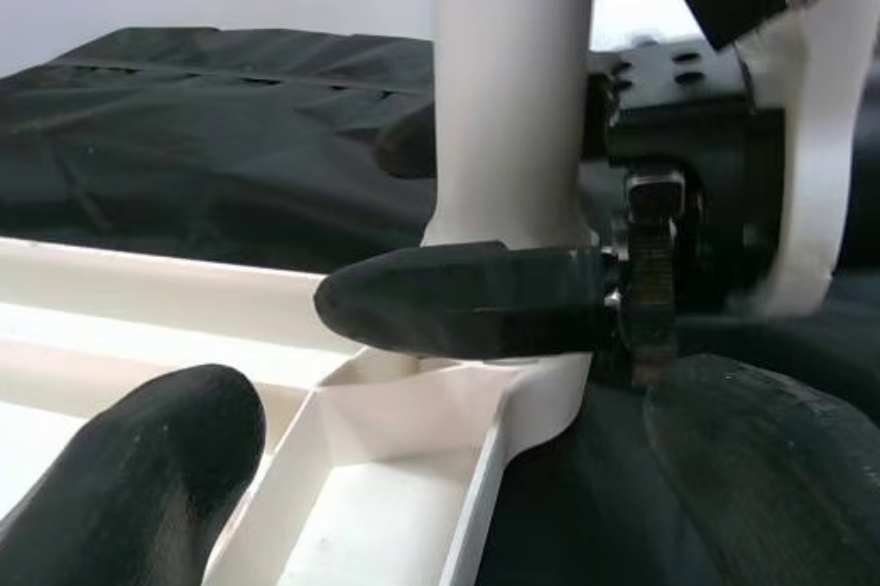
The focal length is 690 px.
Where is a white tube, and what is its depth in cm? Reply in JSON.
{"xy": [514, 10], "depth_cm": 15.9}
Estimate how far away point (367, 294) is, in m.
0.169
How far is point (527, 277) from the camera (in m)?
0.149
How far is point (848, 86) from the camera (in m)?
0.122
